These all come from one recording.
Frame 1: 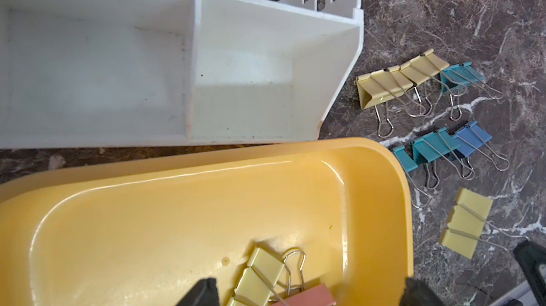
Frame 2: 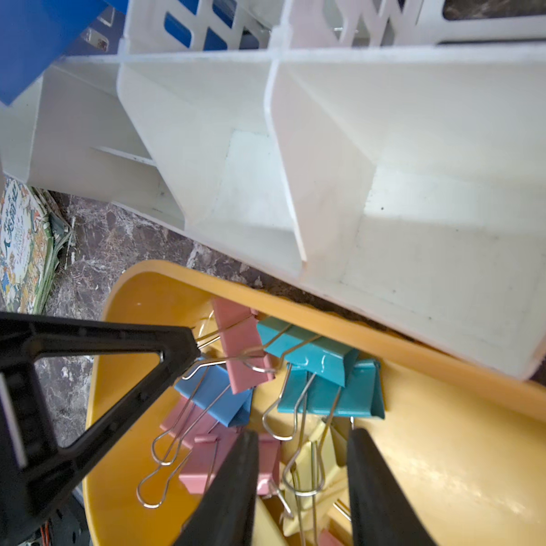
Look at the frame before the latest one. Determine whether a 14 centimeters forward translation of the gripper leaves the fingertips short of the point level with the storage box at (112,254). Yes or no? No.
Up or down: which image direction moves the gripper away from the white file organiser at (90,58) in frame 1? Down.
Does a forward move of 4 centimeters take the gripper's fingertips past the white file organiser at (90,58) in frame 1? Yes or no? No.
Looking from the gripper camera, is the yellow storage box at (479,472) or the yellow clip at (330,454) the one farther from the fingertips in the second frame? The yellow storage box.
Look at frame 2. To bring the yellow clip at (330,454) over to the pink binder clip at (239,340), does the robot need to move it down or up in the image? Up.
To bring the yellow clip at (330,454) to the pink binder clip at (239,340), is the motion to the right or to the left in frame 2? Left.
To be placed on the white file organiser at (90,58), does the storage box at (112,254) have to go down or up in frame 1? Up.
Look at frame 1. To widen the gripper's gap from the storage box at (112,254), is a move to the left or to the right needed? Right.
